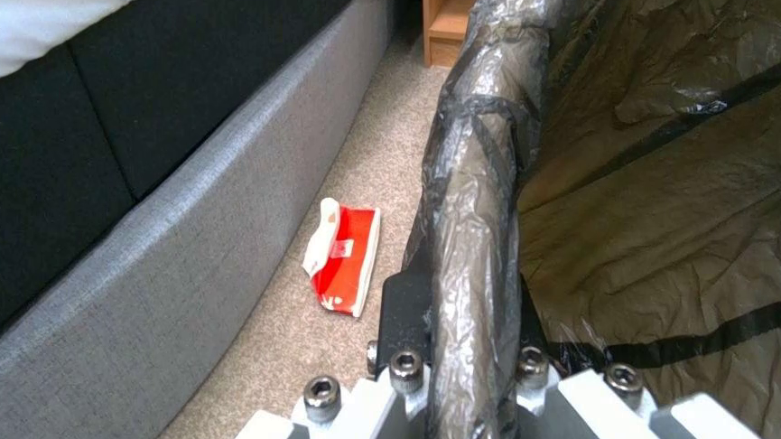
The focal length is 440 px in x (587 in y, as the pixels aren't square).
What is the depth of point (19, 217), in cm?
37.1
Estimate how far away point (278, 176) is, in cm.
66.3
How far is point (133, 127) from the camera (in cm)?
46.9
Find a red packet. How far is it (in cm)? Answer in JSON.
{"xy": [341, 248], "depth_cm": 68.1}
